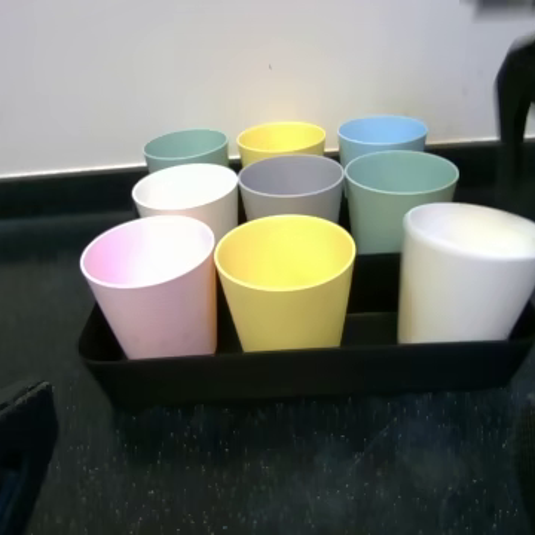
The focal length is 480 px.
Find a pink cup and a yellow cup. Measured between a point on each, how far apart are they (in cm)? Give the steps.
Pink cup: at (158, 303), depth ≈ 27.9 cm
Yellow cup: at (284, 254), depth ≈ 34.7 cm
Difference across the image ≈ 8.2 cm
Depth difference = 34.7 - 27.9 = 6.8 cm
Straight-line distance = √(difference across the image² + depth difference²) = √(8.2² + 6.8²) = 10.7 cm
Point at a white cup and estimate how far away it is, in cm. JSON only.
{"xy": [465, 269], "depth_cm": 26.5}
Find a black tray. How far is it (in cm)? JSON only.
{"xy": [373, 366], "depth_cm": 29.8}
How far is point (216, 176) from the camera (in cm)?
41.0
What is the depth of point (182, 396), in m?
0.314
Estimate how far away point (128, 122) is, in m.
0.554
